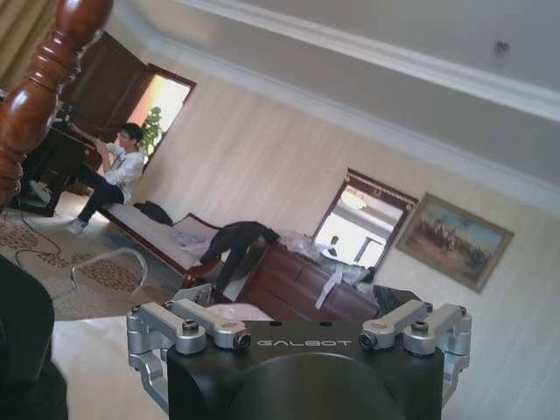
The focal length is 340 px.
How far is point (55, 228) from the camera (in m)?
3.05
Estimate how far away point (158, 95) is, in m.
4.73
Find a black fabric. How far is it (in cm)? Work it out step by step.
Position in the image: (150, 209)
Edge pixels: (140, 203), (173, 224)
Apparent size = sqrt((173 - 140)^2 + (224 - 203)^2) = 39 px
Actual size: about 45.1 cm
Depth = focal length * actual size / apparent size = 340 * 45.1 / 39 = 393.2 cm
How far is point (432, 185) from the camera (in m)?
3.31
